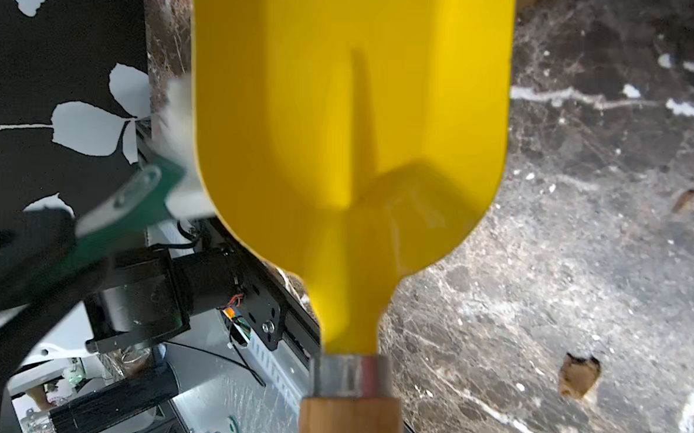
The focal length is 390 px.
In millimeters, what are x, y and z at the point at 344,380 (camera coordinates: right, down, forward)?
(-1, 30, 75)

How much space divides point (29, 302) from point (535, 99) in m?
0.217

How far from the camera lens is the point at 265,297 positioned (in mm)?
407

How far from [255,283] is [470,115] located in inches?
14.19

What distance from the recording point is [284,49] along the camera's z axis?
9.6cm

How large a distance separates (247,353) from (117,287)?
0.181m

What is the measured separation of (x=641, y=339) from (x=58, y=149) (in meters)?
0.684

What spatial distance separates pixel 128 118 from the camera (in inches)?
24.06

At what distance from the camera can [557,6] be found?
0.597 feet

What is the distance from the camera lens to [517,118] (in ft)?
0.655

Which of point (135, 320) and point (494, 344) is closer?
point (494, 344)

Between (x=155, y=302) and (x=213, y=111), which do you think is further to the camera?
(x=155, y=302)

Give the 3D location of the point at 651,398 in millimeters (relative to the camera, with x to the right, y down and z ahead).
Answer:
(139, 77, 172)

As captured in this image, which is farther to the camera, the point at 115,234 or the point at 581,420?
the point at 581,420

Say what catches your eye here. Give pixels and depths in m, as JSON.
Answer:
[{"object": "yellow hand trowel", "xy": [352, 63], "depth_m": 0.098}]

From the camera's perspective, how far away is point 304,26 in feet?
0.316

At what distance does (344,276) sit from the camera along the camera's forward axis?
0.087 metres

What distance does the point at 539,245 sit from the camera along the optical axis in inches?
7.89
